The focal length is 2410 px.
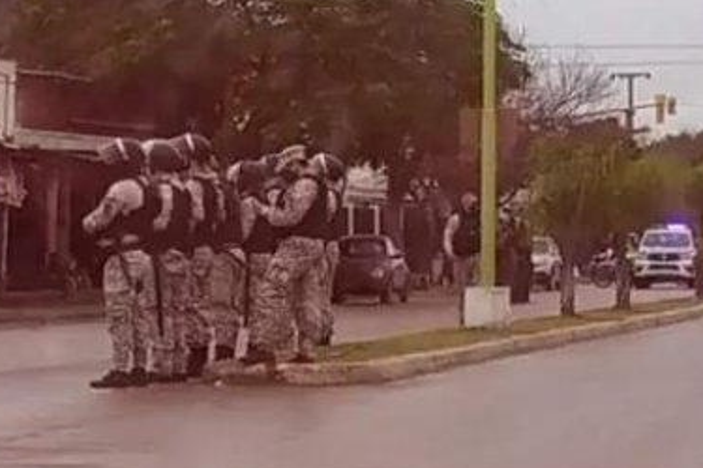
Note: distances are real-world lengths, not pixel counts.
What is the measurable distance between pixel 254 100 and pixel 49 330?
49.5ft

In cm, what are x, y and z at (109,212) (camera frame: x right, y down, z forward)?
(-211, -19, 2096)

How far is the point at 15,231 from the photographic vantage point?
160 ft

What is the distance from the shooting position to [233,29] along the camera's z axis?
160 feet

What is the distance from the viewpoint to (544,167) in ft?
135

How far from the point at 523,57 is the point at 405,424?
42.6 metres

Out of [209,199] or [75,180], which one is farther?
[75,180]

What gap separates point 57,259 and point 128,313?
2714cm

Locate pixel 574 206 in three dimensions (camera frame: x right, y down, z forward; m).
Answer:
(3.79, -0.46, 40.87)

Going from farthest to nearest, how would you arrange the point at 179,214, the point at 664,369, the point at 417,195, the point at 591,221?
the point at 417,195, the point at 591,221, the point at 664,369, the point at 179,214

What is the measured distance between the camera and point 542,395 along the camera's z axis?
21.6 m

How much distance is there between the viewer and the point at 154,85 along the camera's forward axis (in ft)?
164

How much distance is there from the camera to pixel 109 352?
28.1 meters

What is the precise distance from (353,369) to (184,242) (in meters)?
2.31

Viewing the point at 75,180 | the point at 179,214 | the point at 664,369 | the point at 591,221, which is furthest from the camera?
the point at 75,180

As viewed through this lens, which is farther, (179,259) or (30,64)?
(30,64)

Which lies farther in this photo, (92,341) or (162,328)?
(92,341)

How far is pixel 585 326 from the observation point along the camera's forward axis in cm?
3494

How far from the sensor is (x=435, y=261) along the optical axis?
7216 cm

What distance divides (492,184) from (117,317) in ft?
37.5

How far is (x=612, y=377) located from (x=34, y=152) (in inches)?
962

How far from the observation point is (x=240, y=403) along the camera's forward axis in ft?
65.5

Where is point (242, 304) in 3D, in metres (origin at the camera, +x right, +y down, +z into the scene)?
(-1.03, 0.67, 22.88)
